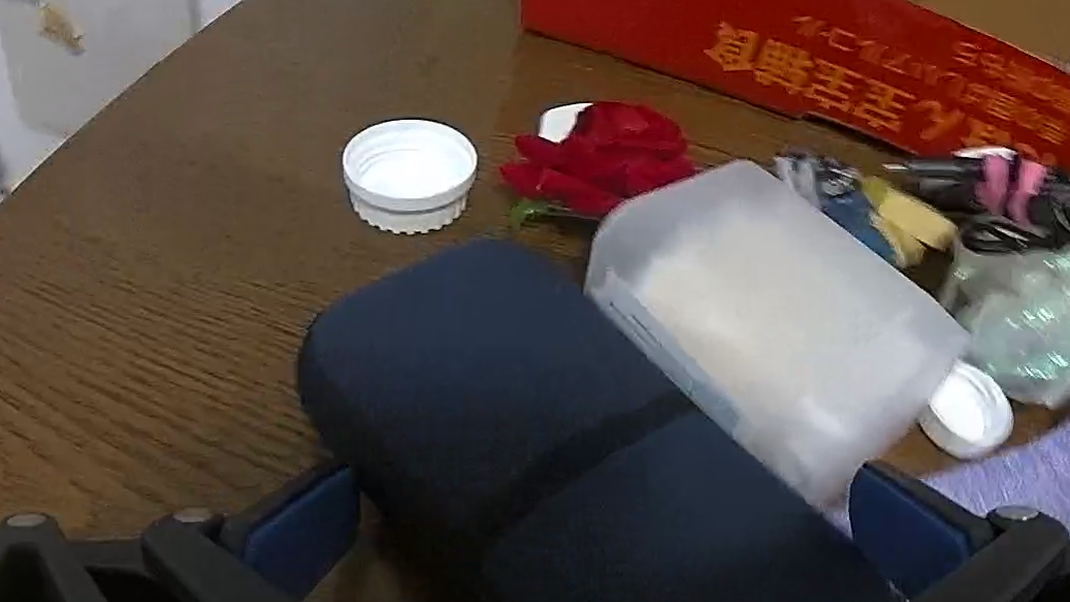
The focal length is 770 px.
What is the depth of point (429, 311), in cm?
17.4
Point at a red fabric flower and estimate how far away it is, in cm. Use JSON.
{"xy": [615, 161], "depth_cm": 22.5}
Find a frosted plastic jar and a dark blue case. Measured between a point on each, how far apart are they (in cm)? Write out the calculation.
Frosted plastic jar: at (770, 311), depth ≈ 17.5 cm
Dark blue case: at (512, 414), depth ≈ 15.5 cm
Difference in the image plane ≈ 6.0 cm
Depth difference = 17.5 - 15.5 = 2.0 cm
Straight-line distance = sqrt(difference in the image plane^2 + depth difference^2) = sqrt(6.0^2 + 2.0^2) = 6.3 cm
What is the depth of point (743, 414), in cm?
16.9
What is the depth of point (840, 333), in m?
0.172
